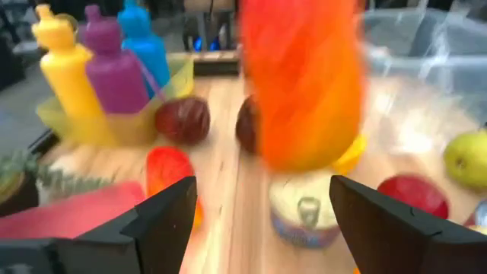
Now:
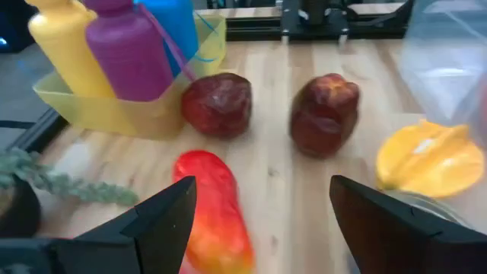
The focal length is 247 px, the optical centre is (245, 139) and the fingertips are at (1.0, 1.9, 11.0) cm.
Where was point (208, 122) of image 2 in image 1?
[175, 130]
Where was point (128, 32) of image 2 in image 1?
[118, 65]
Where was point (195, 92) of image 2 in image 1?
[165, 109]
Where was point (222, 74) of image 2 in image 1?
[188, 98]
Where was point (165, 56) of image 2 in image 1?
[144, 83]
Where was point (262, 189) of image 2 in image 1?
[214, 176]
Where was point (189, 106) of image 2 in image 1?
[161, 119]
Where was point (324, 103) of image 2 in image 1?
[257, 113]
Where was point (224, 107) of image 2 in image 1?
[187, 118]
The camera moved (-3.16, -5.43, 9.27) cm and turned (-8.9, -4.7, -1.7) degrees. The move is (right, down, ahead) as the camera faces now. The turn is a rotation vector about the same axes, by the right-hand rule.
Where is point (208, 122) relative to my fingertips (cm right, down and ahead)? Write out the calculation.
In image 1: (175, 130)
Lens distortion: small
With the camera's turn undone = (175, 130) rotated by (8.9, 4.7, 1.7) degrees = (196, 90)
Parallax in y = 90 - 122 = -32 px
Pixels from centre = 90 - 139 = -49 px
Depth = (focal length * move down - pixels from centre * move ahead) / parallax = (247 * (-5.43) - (-49) * 9.27) / (-32) = (-1341.21 - (-454.23)) / (-32) = -886.98 / (-32) = 27.7 cm
Right of the camera = (x - centre x) * depth / focal length = (208 - 245) * 27.7 / 247 = -4.1 cm
Down from the camera = (y - centre y) * depth / focal length = (122 - 139) * 27.7 / 247 = -1.9 cm
Offset = (right, down, depth) - fingertips = (-4.1, -1.9, 27.7) - (1.0, 1.9, 11.0) = (-5.1, -3.8, 16.7) cm
Is that point where the fingertips would close? no
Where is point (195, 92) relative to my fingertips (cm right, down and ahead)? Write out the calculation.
In image 1: (165, 109)
Lens distortion: small
With the camera's turn undone = (165, 109) rotated by (8.9, 4.7, 1.7) degrees = (186, 68)
Parallax in y = 68 - 92 = -24 px
Pixels from centre = 68 - 139 = -71 px
Depth = (focal length * move down - pixels from centre * move ahead) / parallax = (247 * (-5.43) - (-71) * 9.27) / (-24) = (-1341.21 - (-658.17)) / (-24) = -683.04 / (-24) = 28.5 cm
Right of the camera = (x - centre x) * depth / focal length = (195 - 245) * 28.5 / 247 = -5.8 cm
Down from the camera = (y - centre y) * depth / focal length = (92 - 139) * 28.5 / 247 = -5.4 cm
Offset = (right, down, depth) - fingertips = (-5.8, -5.4, 28.5) - (1.0, 1.9, 11.0) = (-6.8, -7.3, 17.5) cm
Is that point where the fingertips would close? no
